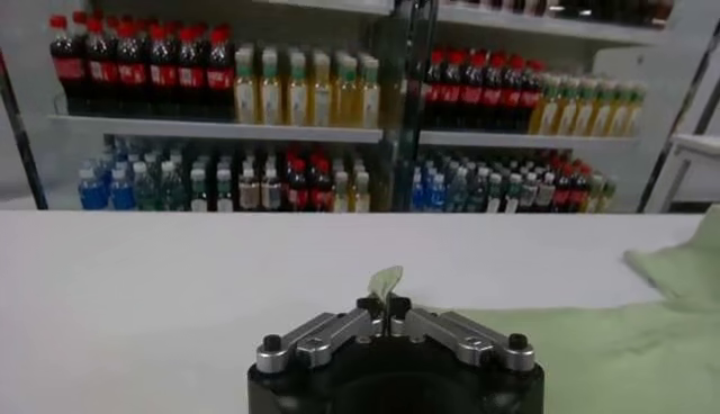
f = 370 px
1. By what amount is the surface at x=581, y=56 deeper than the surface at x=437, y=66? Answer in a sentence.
The surface at x=581, y=56 sits 43.6cm further back.
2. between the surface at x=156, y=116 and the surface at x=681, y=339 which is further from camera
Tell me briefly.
The surface at x=156, y=116, by depth.
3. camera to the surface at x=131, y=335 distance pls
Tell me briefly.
Looks like 26.0cm.
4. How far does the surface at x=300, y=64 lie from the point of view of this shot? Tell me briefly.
Maybe 104.7cm.
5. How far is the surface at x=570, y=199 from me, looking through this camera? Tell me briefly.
About 139.1cm from the camera.
